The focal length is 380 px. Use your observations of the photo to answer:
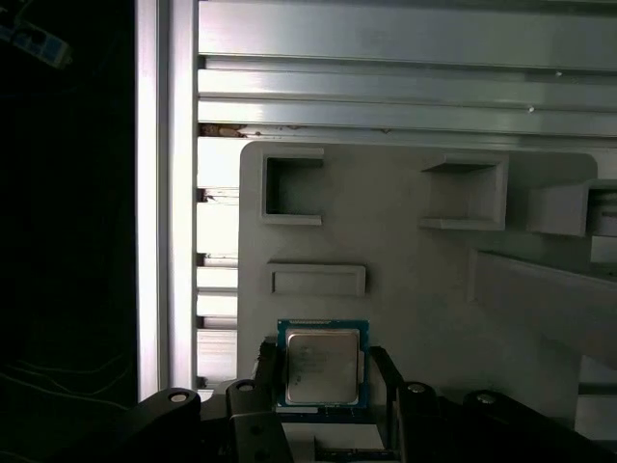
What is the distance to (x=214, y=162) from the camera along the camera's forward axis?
233 mm

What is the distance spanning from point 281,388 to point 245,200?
0.378 ft

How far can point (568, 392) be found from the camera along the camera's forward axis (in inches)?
9.44

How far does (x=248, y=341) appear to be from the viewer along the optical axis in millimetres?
235

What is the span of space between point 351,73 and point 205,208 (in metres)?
0.121

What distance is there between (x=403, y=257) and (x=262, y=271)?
0.280 feet

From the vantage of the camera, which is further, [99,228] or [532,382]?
[99,228]

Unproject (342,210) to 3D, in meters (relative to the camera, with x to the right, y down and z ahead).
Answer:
(0.022, -0.017, 0.228)

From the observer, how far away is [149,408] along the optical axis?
0.323 feet

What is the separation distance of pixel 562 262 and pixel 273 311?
0.181 meters

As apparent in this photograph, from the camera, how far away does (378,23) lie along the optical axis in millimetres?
227

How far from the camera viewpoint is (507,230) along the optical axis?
0.231m

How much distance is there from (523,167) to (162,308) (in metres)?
0.238

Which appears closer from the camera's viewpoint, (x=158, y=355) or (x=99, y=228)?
(x=158, y=355)

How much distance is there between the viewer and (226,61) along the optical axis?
230 mm

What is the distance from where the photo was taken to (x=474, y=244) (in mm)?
232

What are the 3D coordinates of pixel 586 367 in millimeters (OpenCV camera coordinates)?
(183, 84, 247)

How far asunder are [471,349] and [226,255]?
16.4cm

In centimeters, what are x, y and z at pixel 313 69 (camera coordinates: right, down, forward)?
(0.4, -10.2, 23.1)

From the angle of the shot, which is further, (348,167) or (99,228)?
(99,228)

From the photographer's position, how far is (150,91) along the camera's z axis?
22.7 centimetres
